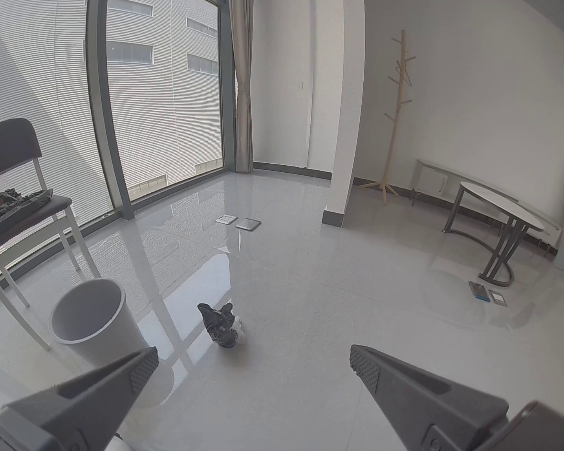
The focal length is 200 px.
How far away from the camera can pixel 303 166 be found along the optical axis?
2.48 metres

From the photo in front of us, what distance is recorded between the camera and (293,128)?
231.6cm

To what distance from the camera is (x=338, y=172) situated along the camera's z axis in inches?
47.85

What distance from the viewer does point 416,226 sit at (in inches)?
57.79

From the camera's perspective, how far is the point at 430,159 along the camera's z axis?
186.2 centimetres

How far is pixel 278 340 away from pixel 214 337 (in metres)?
0.21

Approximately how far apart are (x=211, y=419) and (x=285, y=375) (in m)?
0.23

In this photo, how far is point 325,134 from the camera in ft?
7.34

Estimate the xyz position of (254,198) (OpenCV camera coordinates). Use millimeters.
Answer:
(-226, -228, 1680)

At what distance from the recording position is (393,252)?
1.10 meters

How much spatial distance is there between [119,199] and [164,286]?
2.971 feet

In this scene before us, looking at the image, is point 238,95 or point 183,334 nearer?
point 183,334

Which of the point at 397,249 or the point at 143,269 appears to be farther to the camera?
the point at 397,249

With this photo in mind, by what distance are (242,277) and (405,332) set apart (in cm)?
68.1

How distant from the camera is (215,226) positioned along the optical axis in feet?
3.98

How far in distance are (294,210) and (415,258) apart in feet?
2.79

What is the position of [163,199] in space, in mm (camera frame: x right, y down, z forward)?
(-1016, -246, 1572)

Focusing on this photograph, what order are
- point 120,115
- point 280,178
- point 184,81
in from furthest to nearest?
point 280,178, point 184,81, point 120,115

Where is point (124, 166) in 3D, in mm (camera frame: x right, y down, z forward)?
(-1180, -489, 1256)

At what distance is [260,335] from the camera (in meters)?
0.59

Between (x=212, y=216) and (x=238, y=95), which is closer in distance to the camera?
(x=212, y=216)

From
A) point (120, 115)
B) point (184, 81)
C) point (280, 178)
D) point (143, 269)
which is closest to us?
point (143, 269)

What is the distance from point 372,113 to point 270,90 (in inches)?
45.38
